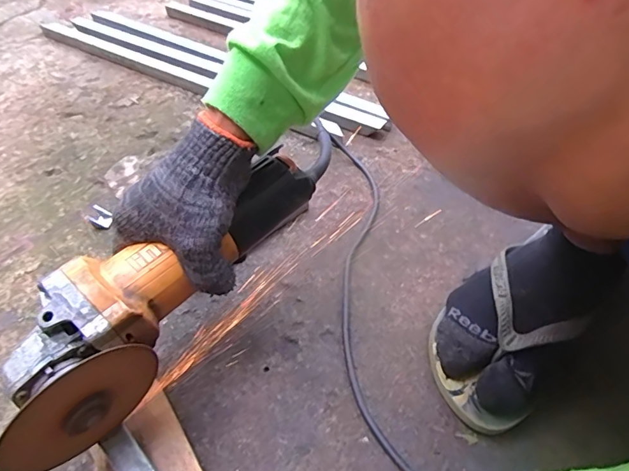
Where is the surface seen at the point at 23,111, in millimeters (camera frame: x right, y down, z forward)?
(-413, -177, 663)

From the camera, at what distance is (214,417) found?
372 mm

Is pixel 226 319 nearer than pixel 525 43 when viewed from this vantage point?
No

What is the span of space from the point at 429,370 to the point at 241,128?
0.257 m

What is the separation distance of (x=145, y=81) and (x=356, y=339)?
0.535 m

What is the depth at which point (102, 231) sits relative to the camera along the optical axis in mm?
511

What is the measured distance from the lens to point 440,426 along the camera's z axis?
1.200 feet

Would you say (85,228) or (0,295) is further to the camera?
(85,228)

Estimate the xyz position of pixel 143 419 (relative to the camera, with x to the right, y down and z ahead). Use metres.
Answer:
(-0.132, 0.142, 0.354)

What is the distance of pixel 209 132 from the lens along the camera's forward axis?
0.311 m

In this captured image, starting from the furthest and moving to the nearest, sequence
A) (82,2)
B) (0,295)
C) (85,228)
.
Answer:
1. (82,2)
2. (85,228)
3. (0,295)

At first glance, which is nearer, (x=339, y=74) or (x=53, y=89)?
(x=339, y=74)

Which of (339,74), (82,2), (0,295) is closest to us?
(339,74)

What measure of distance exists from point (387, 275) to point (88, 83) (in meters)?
0.566

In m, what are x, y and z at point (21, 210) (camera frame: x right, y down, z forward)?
(-0.336, -0.029, 0.534)

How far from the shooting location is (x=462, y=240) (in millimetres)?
497

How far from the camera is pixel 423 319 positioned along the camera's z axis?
43.2cm

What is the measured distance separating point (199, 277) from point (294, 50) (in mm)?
170

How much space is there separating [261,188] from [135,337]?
145mm

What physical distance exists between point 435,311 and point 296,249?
0.160 m

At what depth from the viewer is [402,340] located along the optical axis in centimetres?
41.8

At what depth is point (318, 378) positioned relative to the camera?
0.394m

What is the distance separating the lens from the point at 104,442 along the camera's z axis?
326 millimetres
